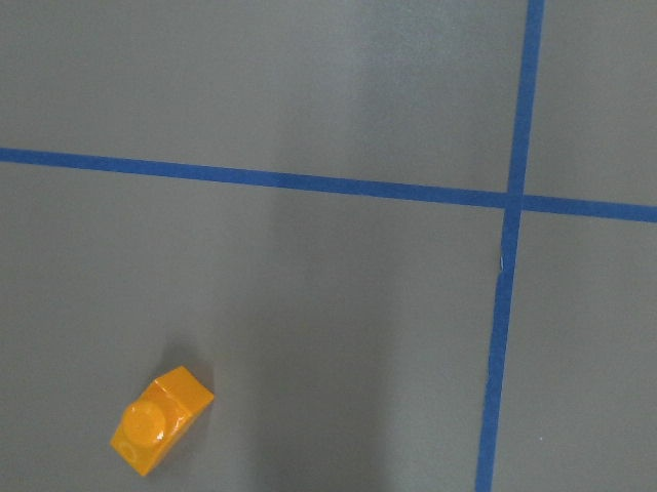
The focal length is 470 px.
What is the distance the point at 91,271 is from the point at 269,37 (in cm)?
20.2

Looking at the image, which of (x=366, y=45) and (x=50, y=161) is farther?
(x=50, y=161)

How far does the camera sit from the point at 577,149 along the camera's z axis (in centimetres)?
29.3

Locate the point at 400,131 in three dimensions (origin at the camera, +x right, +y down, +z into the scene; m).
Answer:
(0.046, -0.073, 0.306)

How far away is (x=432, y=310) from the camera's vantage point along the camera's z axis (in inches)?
11.85

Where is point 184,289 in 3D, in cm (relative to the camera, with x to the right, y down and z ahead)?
(-9.9, 3.1, 32.2)

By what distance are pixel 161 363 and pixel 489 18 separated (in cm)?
31.2

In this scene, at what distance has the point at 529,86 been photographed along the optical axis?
0.974 ft

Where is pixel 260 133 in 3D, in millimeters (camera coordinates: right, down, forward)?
(-47, -74, 318)

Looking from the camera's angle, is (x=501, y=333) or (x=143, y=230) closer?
(x=501, y=333)

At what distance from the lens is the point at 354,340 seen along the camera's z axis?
0.307m

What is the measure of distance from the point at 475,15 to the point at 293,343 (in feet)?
0.794

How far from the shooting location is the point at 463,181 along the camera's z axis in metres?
0.301

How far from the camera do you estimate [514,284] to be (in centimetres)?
29.5

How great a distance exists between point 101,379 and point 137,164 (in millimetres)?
151

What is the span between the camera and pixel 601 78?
29.2cm

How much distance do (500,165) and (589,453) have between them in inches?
7.25

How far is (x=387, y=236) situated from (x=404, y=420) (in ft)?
0.387

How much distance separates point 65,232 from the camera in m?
0.334

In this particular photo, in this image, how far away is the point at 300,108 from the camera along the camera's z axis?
0.315 metres

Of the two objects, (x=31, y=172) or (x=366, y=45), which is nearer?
(x=366, y=45)
